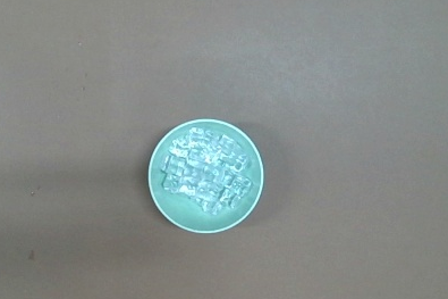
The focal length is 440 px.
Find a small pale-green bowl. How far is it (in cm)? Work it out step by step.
Position in the image: (178, 207)
Endpoints: (149, 175), (263, 175)
Size in pixels = 263 - 149 = 114 px
Actual size ≈ 13.7 cm
Depth = focal length × actual size / size in pixels = 440 × 13.7 / 114 = 52.9 cm
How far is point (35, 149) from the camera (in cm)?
56.8
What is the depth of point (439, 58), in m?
0.531
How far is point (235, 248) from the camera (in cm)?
57.9
